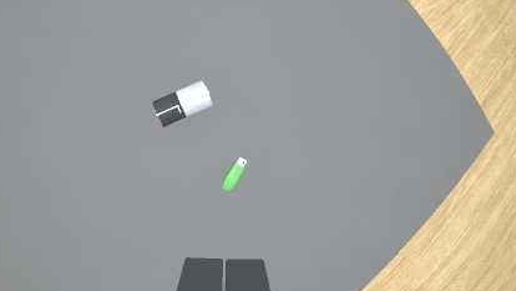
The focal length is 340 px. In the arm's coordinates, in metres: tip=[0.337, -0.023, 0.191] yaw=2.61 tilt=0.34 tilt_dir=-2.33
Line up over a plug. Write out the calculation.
Plug: pixel (233, 174)
Where the gripper would land: (205, 187)
Gap right in the picture: about 0.026 m
Gap up in the picture: about 0.014 m
Picture right, in the arm's axes = (cos(yaw), sin(yaw)) = (cos(2.61), sin(2.61)) = (-0.862, 0.507)
Picture up, in the arm's axes = (-sin(yaw), cos(yaw)) = (-0.507, -0.862)
Move = gap right * picture right + gap up * picture up = 0.026 * (-0.862, 0.507) + 0.014 * (-0.507, -0.862) = (-0.030, 0.001) m
New position = tip + move = (0.337, -0.023) + (-0.030, 0.001) = (0.307, -0.022) m
Distance to move = sqrt((-0.030)^2 + 0.001^2) = 0.030 m
Lined up before the move (within 0.02 m)? 0.030 >= 0.02, so no
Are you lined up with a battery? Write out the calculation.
Battery: pixel (182, 103)
Where the gripper would land: (205, 187)
Gap right in the picture: about -0.024 m
Gap up in the picture: about 0.078 m
Picture right, in the arm's axes = (cos(yaw), sin(yaw)) = (cos(2.61), sin(2.61)) = (-0.862, 0.507)
Picture up, in the arm's axes = (-sin(yaw), cos(yaw)) = (-0.507, -0.862)
Move = gap right * picture right + gap up * picture up = -0.024 * (-0.862, 0.507) + 0.078 * (-0.507, -0.862) = (-0.019, -0.079) m
New position = tip + move = (0.337, -0.023) + (-0.019, -0.079) = (0.318, -0.102) m
Distance to move = sqrt((-0.019)^2 + (-0.079)^2) = 0.081 m
Lined up (within 0.02 m)? 0.081 >= 0.02, so no
